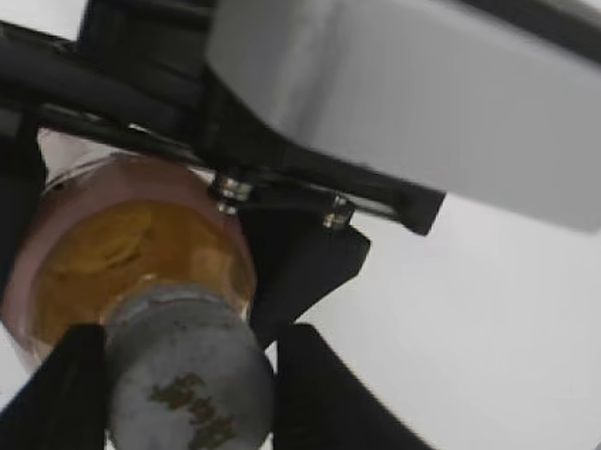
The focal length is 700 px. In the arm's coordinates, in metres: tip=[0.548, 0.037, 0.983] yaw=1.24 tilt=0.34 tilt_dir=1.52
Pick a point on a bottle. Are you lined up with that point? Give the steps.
Bottle: at (131, 251)
Going straight down, the gripper lands at: (193, 378)
Offset right in the image ≈ -0.002 m
Offset up in the image ≈ 0.012 m
Image right, in the arm's axes = (cos(yaw), sin(yaw)) = (cos(1.24), sin(1.24)) = (0.325, 0.946)
Image up, in the arm's axes = (-sin(yaw), cos(yaw)) = (-0.946, 0.325)
Move = offset right × image right + offset up × image up = -0.002 × (0.325, 0.946) + 0.012 × (-0.946, 0.325) = (-0.012, 0.002) m
New position = tip + move = (0.548, 0.037) + (-0.012, 0.002) = (0.536, 0.039) m
Length of the move = √((-0.012)² + 0.002²) = 0.012 m
Lined up (within 0.02 m)? 0.012 < 0.02, so yes
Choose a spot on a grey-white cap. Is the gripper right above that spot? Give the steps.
Grey-white cap: at (191, 372)
Going straight down, the gripper lands at: (193, 378)
Offset right in the image ≈ -0.004 m
Offset up in the image ≈ 0.007 m
Image right, in the arm's axes = (cos(yaw), sin(yaw)) = (cos(1.24), sin(1.24)) = (0.325, 0.946)
Image up, in the arm's axes = (-sin(yaw), cos(yaw)) = (-0.946, 0.325)
Move = offset right × image right + offset up × image up = -0.004 × (0.325, 0.946) + 0.007 × (-0.946, 0.325) = (-0.008, -0.002) m
New position = tip + move = (0.548, 0.037) + (-0.008, -0.002) = (0.540, 0.035) m
Length of the move = √((-0.008)² + (-0.002)²) = 0.008 m
Lined up (within 0.02 m)? 0.008 < 0.02, so yes
